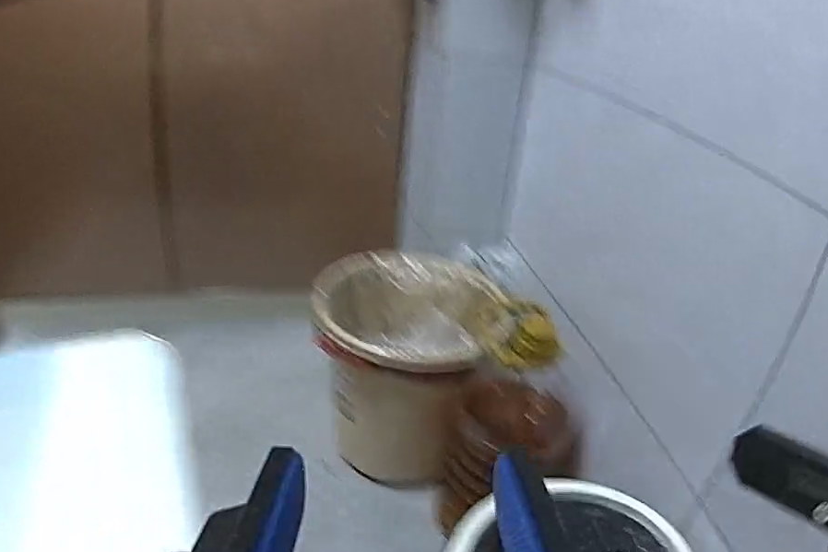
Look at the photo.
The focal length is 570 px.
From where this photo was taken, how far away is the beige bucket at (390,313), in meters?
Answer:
about 0.888 m
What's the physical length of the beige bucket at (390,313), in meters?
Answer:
about 0.342 m
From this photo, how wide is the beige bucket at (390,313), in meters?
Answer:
about 0.194 m
